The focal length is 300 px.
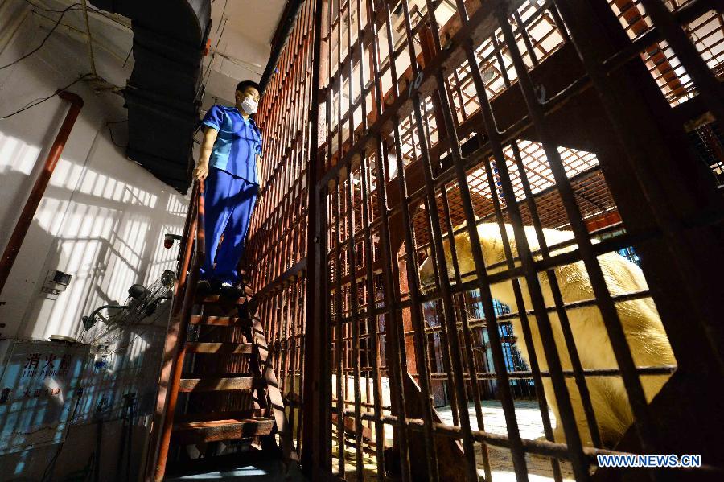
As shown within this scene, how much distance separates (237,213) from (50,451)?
16.1ft

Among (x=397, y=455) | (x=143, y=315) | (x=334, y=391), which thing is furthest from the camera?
(x=143, y=315)

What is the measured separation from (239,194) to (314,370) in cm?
234

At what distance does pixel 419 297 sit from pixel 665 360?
1571mm

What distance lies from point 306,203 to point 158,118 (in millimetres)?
4251

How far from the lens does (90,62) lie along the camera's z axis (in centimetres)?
595

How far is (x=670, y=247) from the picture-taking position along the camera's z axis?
25.3 inches

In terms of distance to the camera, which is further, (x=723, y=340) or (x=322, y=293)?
(x=322, y=293)

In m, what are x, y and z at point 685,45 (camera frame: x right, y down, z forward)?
(0.75, -0.45, 0.69)

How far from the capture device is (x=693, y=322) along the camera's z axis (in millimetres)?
661

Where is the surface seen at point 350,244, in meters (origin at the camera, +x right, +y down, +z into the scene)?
(-0.07, 0.02, 1.84)

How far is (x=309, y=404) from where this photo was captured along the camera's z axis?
1975 mm

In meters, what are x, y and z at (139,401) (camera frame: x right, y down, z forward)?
(-4.29, 3.10, 5.77)

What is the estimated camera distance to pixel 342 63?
266 centimetres

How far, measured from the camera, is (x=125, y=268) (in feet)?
21.3

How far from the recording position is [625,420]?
6.45ft

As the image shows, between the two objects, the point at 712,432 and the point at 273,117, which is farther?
the point at 273,117

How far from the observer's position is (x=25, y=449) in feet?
14.0

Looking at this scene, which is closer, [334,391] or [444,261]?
[444,261]

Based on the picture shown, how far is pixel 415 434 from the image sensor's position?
1798 millimetres

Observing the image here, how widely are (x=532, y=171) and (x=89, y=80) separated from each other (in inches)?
325

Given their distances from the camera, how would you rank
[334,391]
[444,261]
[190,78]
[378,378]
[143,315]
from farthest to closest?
[143,315] → [190,78] → [334,391] → [378,378] → [444,261]

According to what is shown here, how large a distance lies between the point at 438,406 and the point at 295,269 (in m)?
6.94
